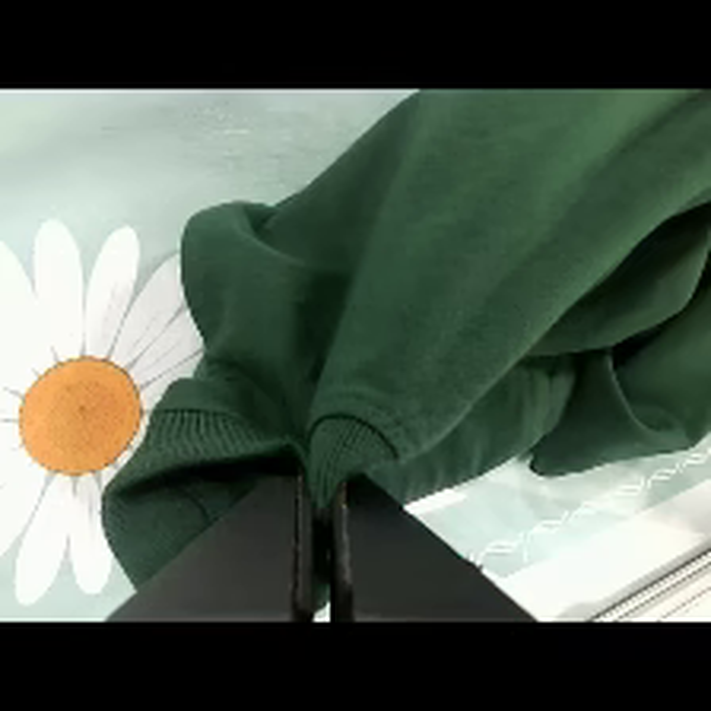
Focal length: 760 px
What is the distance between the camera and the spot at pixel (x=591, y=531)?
0.399 meters
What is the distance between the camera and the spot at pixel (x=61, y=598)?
0.240 meters
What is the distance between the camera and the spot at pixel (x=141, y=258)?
0.232 meters
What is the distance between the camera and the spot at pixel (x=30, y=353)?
0.219 meters
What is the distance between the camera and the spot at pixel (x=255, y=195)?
0.249 meters
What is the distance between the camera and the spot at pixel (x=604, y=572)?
0.413 meters
